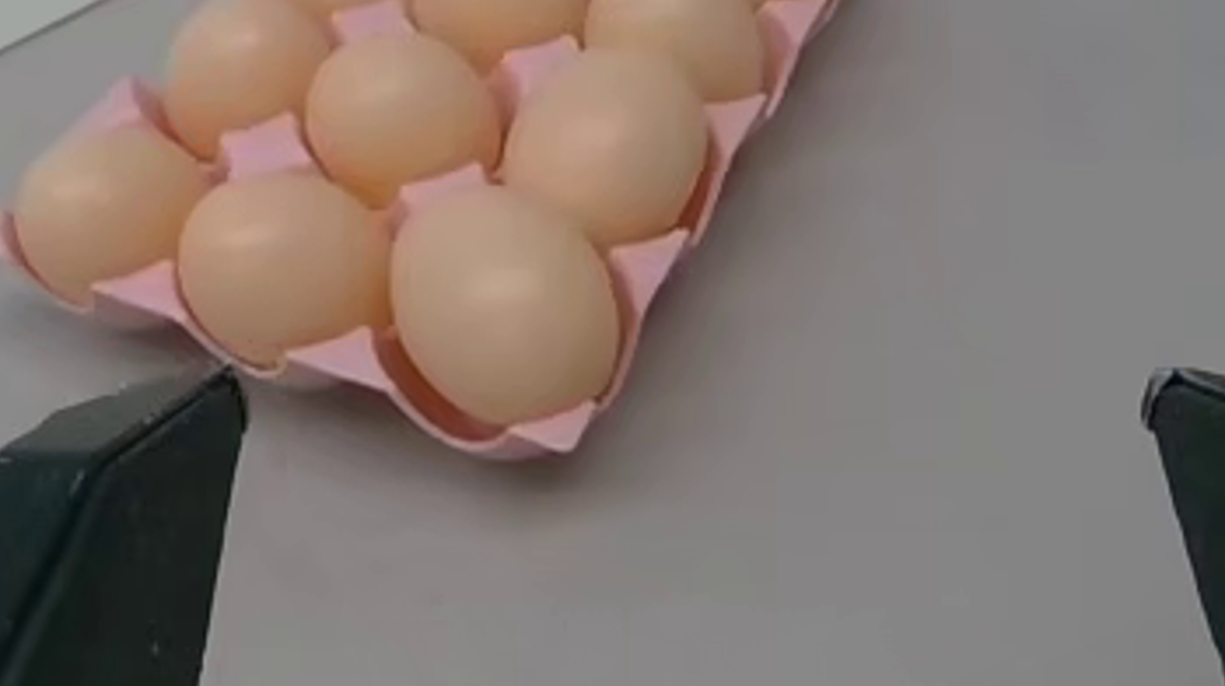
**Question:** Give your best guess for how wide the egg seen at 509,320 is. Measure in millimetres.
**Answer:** 39 millimetres

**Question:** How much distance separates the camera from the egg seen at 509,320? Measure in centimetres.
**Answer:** 23.6 centimetres

